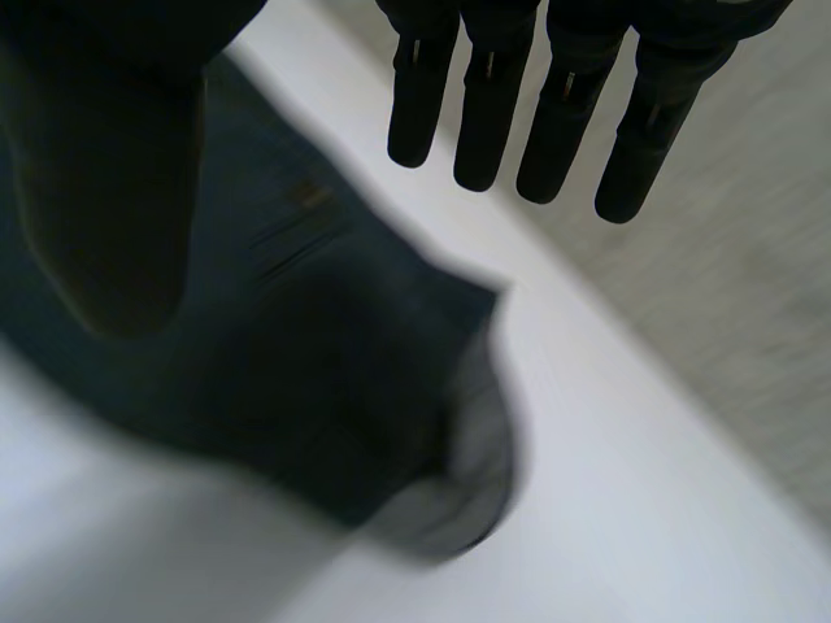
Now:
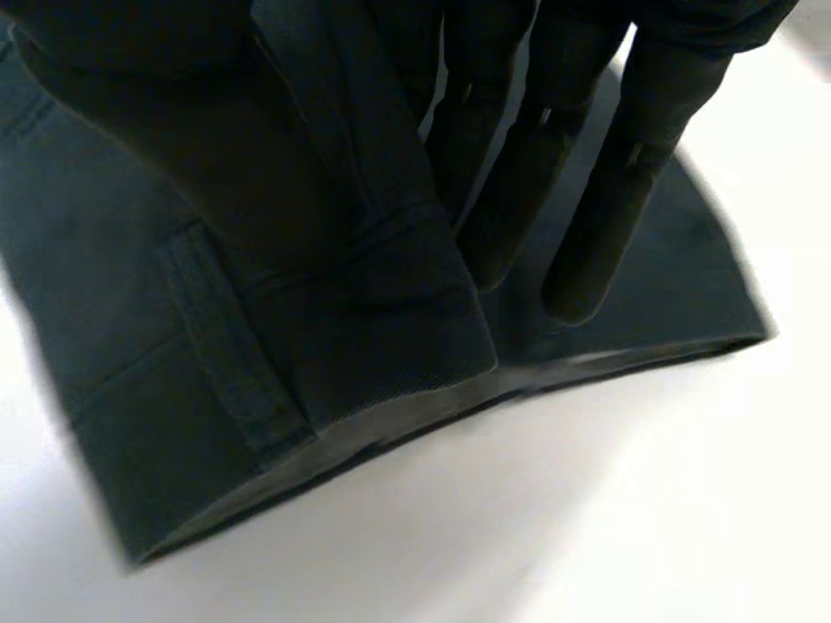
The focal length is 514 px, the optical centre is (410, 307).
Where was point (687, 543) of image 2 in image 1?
out of view
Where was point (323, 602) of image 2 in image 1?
out of view
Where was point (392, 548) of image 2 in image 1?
out of view
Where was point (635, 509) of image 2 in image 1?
out of view
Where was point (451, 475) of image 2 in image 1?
out of view
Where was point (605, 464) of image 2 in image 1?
out of view
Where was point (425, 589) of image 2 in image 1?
out of view
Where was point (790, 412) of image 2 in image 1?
out of view
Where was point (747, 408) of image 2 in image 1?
out of view
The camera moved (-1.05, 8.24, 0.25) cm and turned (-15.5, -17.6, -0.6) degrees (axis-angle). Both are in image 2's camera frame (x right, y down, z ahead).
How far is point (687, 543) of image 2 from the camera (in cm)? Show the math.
In image 1: out of view, so can't triangulate
Depth by eye ~ 31.4 cm
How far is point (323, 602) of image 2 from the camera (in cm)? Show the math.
In image 1: out of view, so can't triangulate
Depth by eye ~ 26.6 cm
